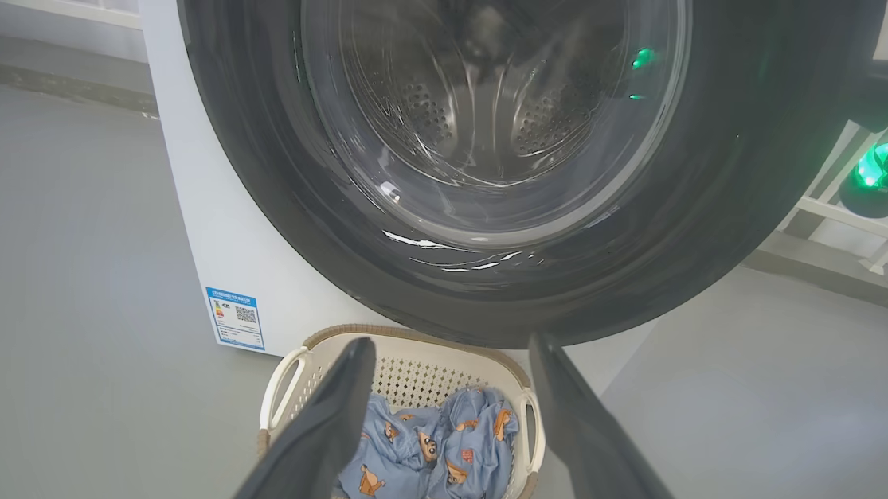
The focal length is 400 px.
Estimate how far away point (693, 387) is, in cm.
75.3
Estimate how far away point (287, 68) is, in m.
0.33
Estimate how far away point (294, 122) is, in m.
0.36
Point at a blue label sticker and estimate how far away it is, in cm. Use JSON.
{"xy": [234, 307], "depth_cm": 52.8}
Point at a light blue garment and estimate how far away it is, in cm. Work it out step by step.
Pixel: (471, 472)
Edges: (442, 444), (512, 456)
Size in pixels = √((512 - 442)² + (456 - 444)²) = 71 px
Actual size ≈ 8.4 cm
Distance = focal length × actual size / size in pixels = 400 × 8.4 / 71 = 47.3 cm
